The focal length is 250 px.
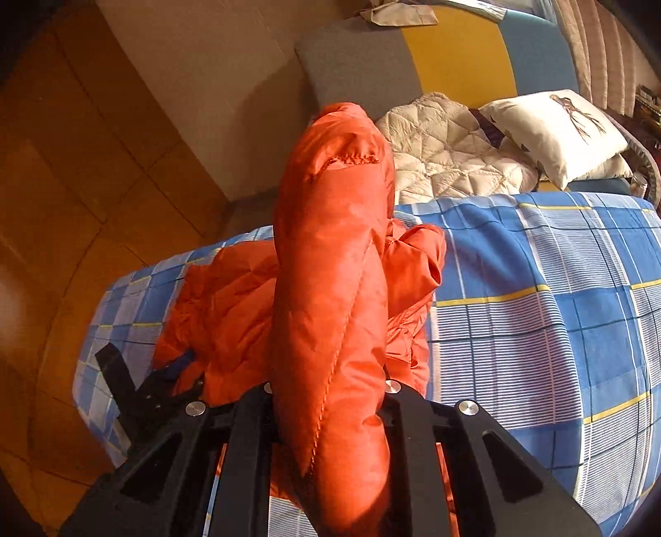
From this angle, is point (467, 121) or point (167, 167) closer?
point (467, 121)

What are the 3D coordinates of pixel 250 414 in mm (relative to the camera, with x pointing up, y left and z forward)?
(-43, 25, 68)

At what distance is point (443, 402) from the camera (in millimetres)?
216

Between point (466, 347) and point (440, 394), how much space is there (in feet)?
0.19

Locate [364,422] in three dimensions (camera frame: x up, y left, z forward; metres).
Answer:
(-0.041, -0.009, 0.062)

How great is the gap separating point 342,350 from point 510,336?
24.6cm

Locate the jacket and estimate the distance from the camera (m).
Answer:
(330, 269), 0.077 m

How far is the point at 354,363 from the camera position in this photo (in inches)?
2.78

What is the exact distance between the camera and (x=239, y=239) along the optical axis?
49.0cm

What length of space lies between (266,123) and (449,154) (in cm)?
95.4

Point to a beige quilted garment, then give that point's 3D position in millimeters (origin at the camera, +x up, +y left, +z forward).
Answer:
(446, 153), at (347, -327, 608)

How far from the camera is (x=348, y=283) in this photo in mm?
77

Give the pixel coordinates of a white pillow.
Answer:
[553,132]

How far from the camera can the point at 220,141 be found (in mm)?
1232

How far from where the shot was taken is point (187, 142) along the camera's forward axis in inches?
48.57

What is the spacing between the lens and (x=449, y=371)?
23.2 centimetres

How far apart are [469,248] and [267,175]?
4.488ft

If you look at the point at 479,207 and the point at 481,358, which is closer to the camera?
the point at 481,358

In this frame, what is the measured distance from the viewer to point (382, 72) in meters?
0.63

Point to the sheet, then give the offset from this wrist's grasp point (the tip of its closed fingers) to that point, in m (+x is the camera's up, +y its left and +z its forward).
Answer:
(537, 331), offset (-0.023, -0.223, 0.075)

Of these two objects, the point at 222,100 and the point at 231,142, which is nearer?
the point at 222,100
